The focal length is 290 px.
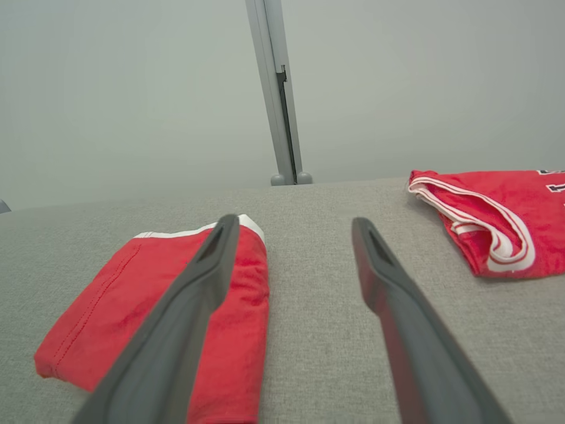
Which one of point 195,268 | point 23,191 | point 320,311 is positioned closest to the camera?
point 195,268

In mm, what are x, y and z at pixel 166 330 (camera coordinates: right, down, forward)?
(-25, 26, 64)

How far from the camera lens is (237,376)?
0.187 metres

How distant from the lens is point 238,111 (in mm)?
680

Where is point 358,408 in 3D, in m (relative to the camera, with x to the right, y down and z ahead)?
(0.050, 0.128, 0.185)

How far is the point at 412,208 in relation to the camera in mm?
351

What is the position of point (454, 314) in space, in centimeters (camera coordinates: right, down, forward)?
(13.9, 8.2, 22.4)

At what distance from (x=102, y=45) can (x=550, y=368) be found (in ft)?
2.918

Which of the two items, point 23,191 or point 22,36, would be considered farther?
point 23,191

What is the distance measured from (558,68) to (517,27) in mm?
123

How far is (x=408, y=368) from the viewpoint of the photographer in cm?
6.0

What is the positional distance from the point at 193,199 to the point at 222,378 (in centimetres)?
32.7

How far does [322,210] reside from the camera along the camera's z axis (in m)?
0.377

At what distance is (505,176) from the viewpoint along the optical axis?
0.328m

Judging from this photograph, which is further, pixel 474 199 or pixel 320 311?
pixel 474 199

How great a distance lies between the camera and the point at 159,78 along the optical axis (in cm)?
66.8

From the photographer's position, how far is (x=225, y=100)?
0.672 metres

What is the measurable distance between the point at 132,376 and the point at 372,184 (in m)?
0.413

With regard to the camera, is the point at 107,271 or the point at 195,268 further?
the point at 107,271

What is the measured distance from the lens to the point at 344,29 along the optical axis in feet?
1.824

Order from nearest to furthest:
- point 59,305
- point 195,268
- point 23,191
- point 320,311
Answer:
point 195,268 < point 320,311 < point 59,305 < point 23,191

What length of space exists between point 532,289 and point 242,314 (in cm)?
24.5

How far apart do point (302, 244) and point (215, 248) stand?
0.776 feet
